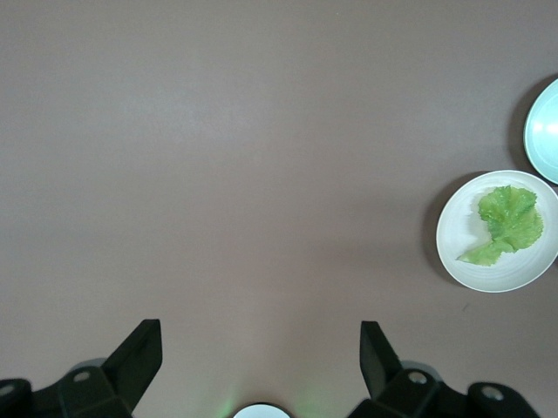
How far away from the viewer does the point at [207, 121] sit, in centimeters? Tell me briefly.
=> Roughly 61.1 centimetres.
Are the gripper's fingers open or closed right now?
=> The gripper is open, with its two fingers spread apart.
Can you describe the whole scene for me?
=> A plain greyish-brown surface fills most of the view and is largely empty. On the right, a white plate holds a green lettuce-like leaf, with a pale turquoise dish partly cut off just above it. Two black gripper fingers reach in from the bottom, with the edge of a round white object between them.
Find the distance between the lettuce seen at [506, 222] and the camera. (Unit: centimeters) Tell me briefly.
=> It's 61.0 centimetres away.
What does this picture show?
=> It shows a view past two black gripper fingers onto a plain surface, with a leafy green piece on a white plate and a pale turquoise dish near the right edge.
